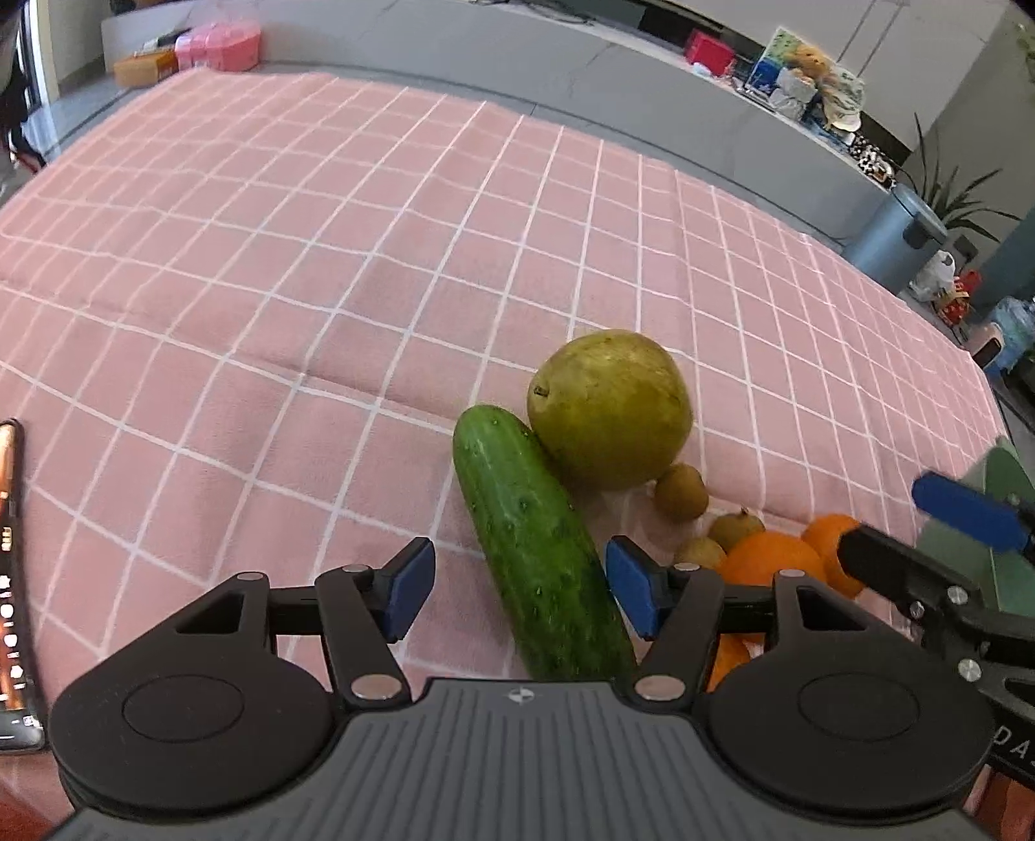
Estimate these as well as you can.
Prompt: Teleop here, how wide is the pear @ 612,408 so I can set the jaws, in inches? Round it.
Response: about 2 in

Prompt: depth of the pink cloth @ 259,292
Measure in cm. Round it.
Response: about 23 cm

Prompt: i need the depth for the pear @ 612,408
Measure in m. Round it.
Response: about 0.16 m

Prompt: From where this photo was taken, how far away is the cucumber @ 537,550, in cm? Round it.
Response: about 15 cm

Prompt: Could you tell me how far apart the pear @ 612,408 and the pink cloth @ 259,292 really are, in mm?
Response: about 198 mm

